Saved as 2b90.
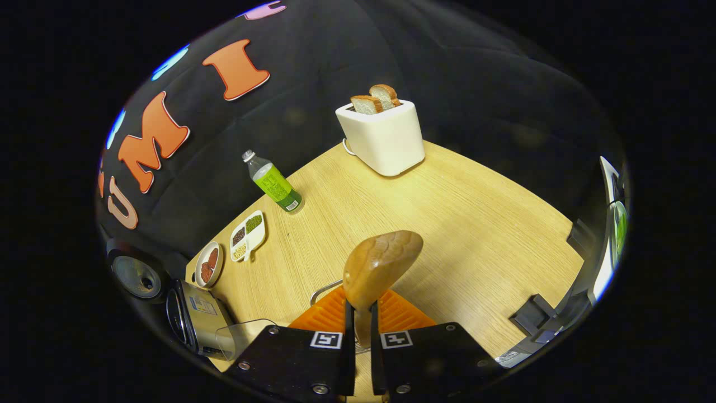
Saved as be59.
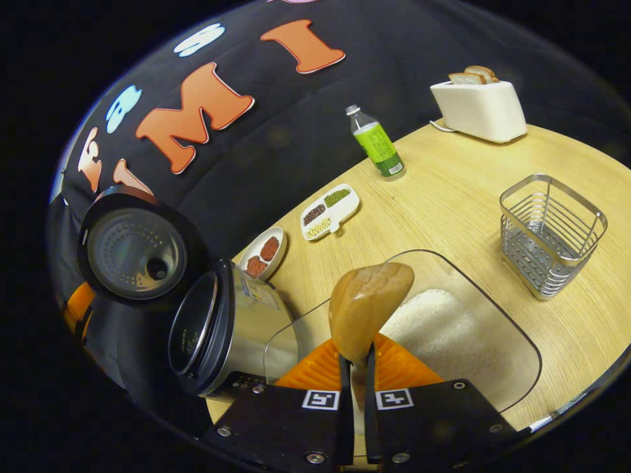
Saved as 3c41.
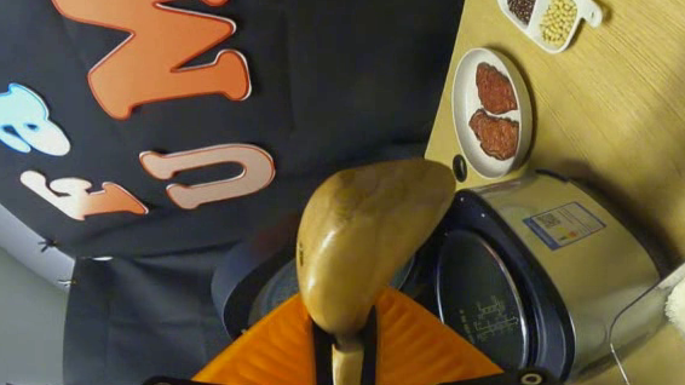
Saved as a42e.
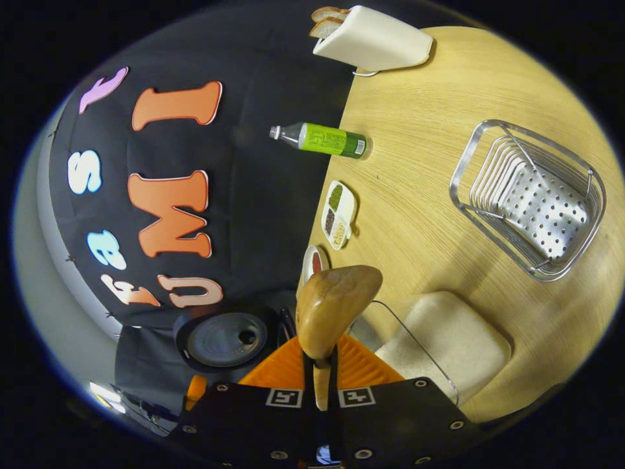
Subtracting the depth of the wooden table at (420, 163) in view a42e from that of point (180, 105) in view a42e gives 131 millimetres.
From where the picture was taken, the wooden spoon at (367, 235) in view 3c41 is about 101 millimetres away.
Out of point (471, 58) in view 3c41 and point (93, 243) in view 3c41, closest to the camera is point (471, 58) in view 3c41.
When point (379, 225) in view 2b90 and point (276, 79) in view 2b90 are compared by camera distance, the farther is point (276, 79) in view 2b90.
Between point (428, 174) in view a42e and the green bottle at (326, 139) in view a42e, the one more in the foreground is point (428, 174) in view a42e.
